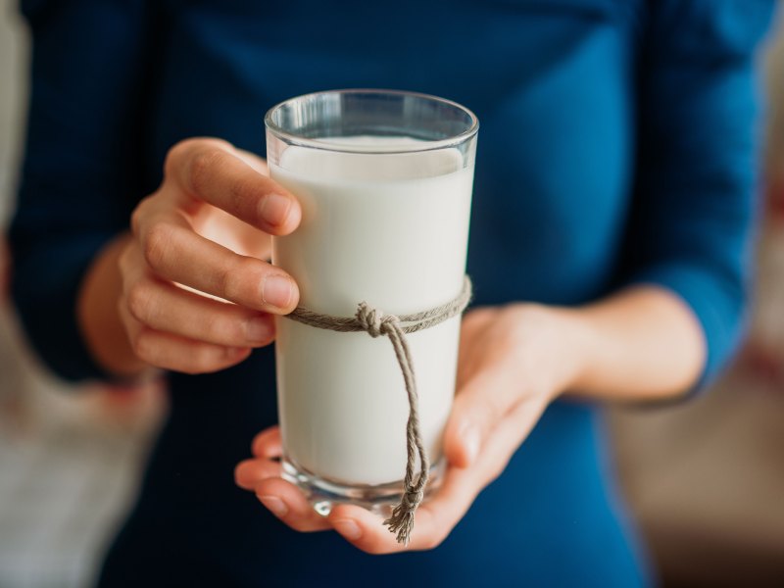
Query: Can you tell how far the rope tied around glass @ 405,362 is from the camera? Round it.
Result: Looks like 38 cm.
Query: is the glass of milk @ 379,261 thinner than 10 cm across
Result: yes
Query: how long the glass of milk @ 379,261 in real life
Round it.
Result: It's 14 cm long.
